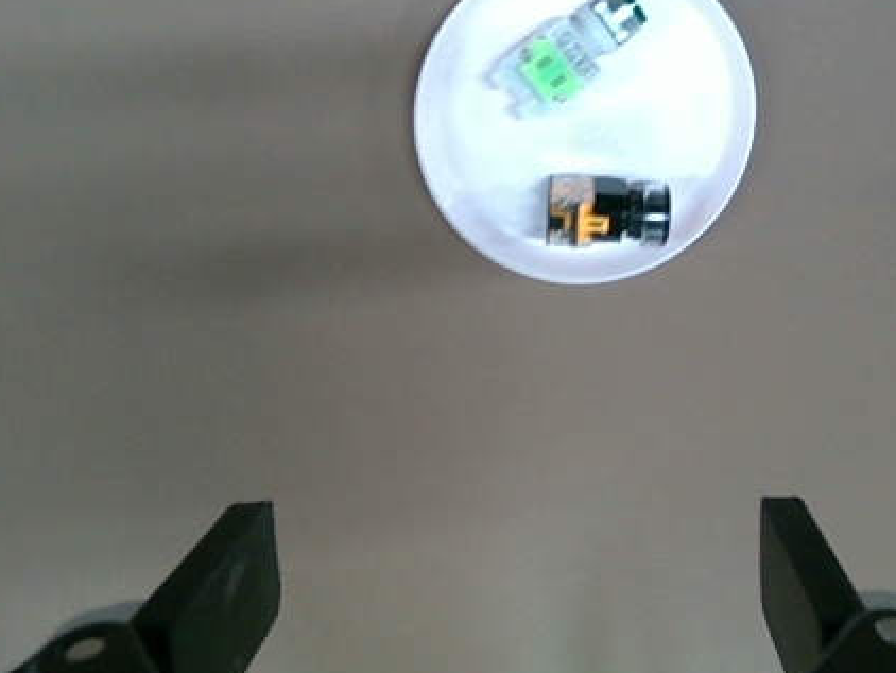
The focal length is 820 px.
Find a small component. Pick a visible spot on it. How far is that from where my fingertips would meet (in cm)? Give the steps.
Where the fingertips would meet: pixel (517, 514), depth ≈ 16.4 cm
Small component: pixel (593, 211), depth ≈ 43.8 cm
Forward = object depth - fingertip depth = 43.8 - 16.4 = 27.4 cm
Right of the fingertips ≈ 2.2 cm
Down from the fingertips ≈ -6.2 cm
Total distance = √(forward² + right² + down²) = √(27.4² + 2.2² + (-6.2)²) = 28.2 cm
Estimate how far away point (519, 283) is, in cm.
48.3
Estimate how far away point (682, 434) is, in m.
0.528
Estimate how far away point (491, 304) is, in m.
0.485
